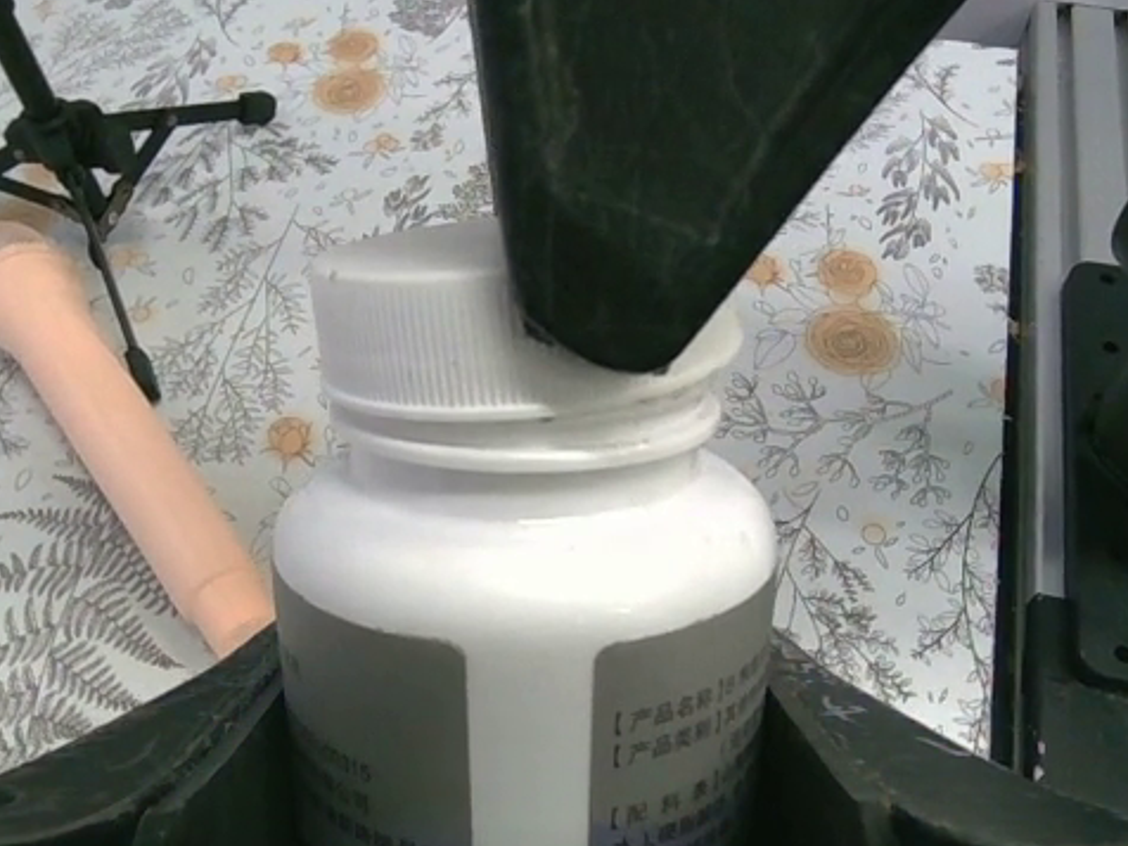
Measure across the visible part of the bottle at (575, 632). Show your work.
Real size ≈ 4.5 cm
Endpoints: (280, 632), (771, 632)
Size in the image = 771 - 280 = 491 px
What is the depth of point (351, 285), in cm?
8.1
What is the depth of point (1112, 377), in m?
0.37
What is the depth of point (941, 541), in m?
0.38
